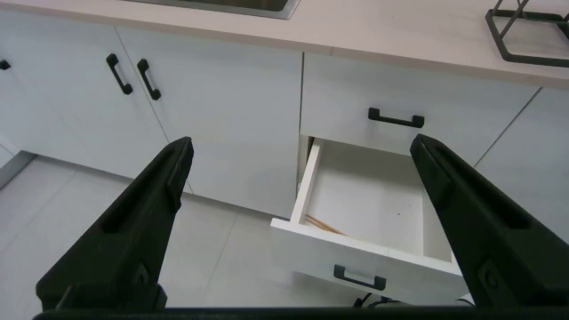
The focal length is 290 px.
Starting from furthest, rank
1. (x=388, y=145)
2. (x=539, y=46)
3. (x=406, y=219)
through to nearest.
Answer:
1. (x=406, y=219)
2. (x=388, y=145)
3. (x=539, y=46)

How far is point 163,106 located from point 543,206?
35.82 inches

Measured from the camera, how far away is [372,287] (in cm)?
54.0

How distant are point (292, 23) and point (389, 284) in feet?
1.72

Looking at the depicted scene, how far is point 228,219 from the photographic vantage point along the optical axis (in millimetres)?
1083

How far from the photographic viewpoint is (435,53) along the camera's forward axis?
18.16 inches

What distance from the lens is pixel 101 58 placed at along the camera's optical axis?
66.5 centimetres

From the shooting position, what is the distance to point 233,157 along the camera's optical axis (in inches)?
31.76

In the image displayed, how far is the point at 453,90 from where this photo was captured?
0.49 m

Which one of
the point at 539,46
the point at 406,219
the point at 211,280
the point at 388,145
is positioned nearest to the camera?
the point at 539,46

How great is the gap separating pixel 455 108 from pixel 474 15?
19.5cm

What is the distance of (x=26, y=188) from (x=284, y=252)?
47.07 inches

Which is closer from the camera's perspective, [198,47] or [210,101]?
[198,47]

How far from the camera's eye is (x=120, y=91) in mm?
733

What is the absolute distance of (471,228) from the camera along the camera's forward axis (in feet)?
0.30

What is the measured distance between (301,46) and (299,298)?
754 millimetres

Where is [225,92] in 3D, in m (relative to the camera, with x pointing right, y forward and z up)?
(-0.127, 0.636, 0.160)

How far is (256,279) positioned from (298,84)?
0.67 meters

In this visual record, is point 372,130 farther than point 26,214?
No

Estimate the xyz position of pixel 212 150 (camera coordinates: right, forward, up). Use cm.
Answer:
(-19.9, 81.0, 4.3)

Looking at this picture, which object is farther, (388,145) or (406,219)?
(406,219)

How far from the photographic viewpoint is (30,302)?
93.1 centimetres

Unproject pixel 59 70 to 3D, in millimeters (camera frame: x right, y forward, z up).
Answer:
(-571, 742, 244)
